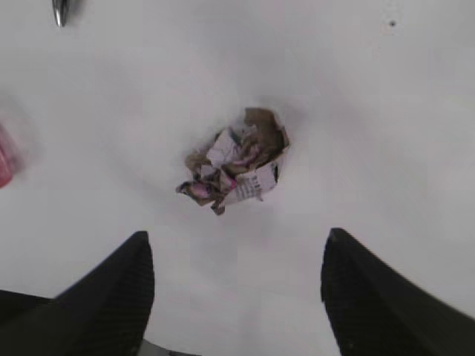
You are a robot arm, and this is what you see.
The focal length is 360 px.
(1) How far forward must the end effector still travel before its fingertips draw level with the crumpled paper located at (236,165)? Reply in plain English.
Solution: Something like 4.2 cm.
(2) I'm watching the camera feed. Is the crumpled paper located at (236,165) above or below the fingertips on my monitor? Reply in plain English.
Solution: The crumpled paper located at (236,165) appears above the fingertips in the photo.
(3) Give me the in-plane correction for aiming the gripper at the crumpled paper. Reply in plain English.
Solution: 0.1 cm to the right and 0.8 cm up in the gripper frame.
